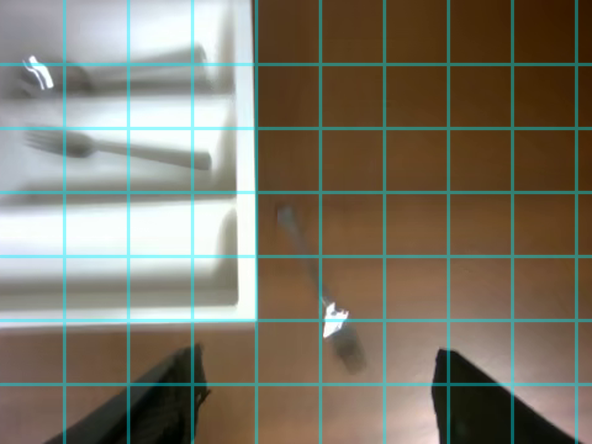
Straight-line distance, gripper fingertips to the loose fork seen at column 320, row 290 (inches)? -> Around 14 inches
